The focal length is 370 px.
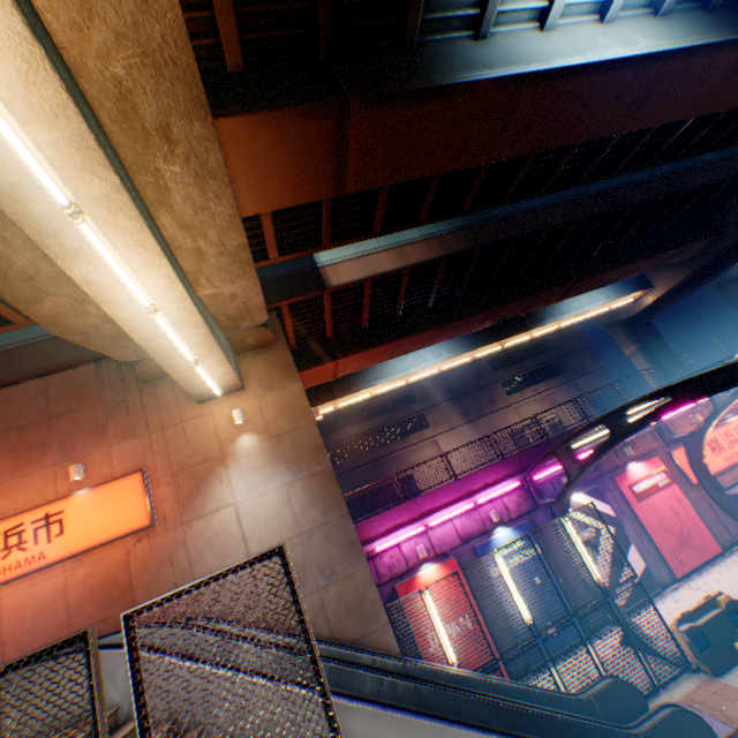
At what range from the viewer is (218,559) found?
1025 centimetres

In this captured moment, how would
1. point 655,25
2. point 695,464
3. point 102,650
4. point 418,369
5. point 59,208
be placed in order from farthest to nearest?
point 418,369
point 695,464
point 655,25
point 102,650
point 59,208

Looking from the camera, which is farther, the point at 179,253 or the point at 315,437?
the point at 315,437

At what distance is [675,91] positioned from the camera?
32.6 ft

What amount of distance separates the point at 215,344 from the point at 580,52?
10.8m

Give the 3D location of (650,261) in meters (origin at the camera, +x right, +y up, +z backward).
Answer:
(16.85, 6.44, -22.05)

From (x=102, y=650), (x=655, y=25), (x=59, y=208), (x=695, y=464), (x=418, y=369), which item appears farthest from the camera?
(x=418, y=369)

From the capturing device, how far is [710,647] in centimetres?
1009

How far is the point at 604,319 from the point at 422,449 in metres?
20.4

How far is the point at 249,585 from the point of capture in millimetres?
10078

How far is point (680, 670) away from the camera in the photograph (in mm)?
10383

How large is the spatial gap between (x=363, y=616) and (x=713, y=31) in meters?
17.5

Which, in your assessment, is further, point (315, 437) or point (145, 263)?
point (315, 437)

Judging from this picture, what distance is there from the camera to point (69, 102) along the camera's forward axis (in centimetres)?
409

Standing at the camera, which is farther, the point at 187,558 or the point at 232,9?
the point at 187,558

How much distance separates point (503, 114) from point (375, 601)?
41.5 feet

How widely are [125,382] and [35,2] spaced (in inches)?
405

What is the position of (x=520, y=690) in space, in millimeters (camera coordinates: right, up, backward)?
(3811, -8071, -9273)

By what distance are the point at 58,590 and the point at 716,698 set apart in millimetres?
16952

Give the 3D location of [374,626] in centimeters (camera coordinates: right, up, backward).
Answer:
(14, -695, -995)

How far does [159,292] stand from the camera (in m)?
7.06

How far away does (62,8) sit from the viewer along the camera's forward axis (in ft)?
12.8

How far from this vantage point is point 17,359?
39.7ft
